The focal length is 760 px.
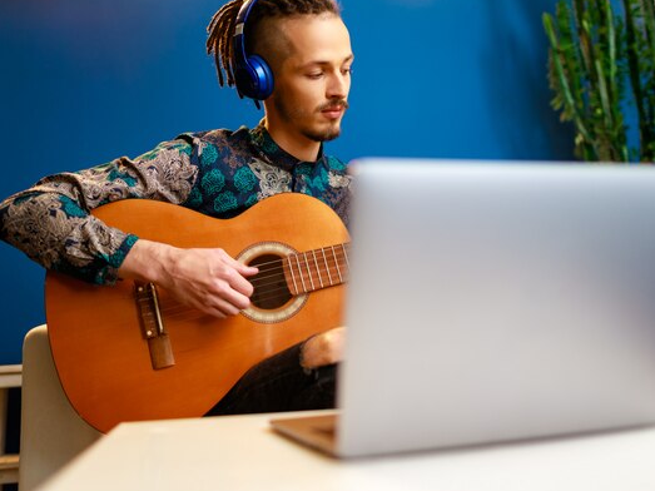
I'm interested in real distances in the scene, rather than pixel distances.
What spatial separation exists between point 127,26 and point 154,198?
1.33 m

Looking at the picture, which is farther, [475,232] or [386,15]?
[386,15]

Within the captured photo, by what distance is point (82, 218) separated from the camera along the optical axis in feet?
4.78

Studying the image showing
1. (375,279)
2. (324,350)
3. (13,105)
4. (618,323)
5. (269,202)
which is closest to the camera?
(375,279)

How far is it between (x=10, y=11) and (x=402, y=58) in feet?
4.72

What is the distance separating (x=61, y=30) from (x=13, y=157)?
48cm

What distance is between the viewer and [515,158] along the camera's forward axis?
3034 mm

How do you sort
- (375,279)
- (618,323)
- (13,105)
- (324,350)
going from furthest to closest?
(13,105) > (324,350) > (618,323) > (375,279)

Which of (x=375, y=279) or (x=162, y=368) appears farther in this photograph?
(x=162, y=368)

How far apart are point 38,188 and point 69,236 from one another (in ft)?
0.56

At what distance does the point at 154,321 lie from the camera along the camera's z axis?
1399 mm

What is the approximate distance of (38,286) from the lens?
2.55m

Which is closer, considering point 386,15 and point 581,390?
point 581,390

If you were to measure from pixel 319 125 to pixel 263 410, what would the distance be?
744mm

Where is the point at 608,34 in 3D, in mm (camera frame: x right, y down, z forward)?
(1026, -771, 2776)

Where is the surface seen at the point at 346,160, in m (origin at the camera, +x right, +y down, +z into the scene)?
(0.07, -0.32, 2.86)

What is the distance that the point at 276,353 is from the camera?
1386mm

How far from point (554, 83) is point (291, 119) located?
151 centimetres

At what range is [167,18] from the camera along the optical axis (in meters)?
2.73

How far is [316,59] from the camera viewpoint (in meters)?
1.79

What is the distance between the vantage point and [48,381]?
1511 mm

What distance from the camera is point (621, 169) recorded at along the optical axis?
56cm

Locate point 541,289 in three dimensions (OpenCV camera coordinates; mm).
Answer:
(155, 32, 549)
